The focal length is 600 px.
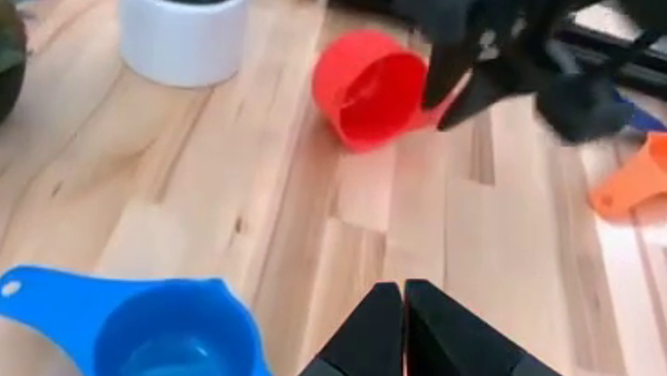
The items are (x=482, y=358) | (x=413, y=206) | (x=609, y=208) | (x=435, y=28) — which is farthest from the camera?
(x=609, y=208)

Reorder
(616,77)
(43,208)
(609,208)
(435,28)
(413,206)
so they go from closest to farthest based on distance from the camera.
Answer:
(435,28) → (43,208) → (413,206) → (609,208) → (616,77)

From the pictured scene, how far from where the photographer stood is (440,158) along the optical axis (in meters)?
0.495

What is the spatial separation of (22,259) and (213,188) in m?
0.127

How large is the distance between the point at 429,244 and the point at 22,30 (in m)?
0.295

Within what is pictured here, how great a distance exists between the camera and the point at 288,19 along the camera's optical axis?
581mm

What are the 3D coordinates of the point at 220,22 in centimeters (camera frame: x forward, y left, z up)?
(44.8, 8.4, 12.3)

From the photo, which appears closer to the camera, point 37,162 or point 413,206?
point 37,162

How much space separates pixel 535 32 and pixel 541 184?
22.3 centimetres

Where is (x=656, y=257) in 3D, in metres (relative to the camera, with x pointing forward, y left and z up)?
(0.477, -0.265, -0.057)

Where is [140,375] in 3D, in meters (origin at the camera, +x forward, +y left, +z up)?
(0.311, 0.102, -0.099)

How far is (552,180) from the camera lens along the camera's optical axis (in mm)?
511

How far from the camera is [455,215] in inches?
17.91

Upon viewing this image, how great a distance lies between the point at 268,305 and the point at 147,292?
8.7cm

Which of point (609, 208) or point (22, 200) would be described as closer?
point (22, 200)

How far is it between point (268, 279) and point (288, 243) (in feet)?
0.110

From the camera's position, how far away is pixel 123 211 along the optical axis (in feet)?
1.259

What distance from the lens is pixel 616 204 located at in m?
0.498

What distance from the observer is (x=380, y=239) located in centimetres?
42.1

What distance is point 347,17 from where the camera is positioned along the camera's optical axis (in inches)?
23.98

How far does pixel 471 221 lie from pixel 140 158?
24.8cm

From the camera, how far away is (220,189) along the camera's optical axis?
1.368ft
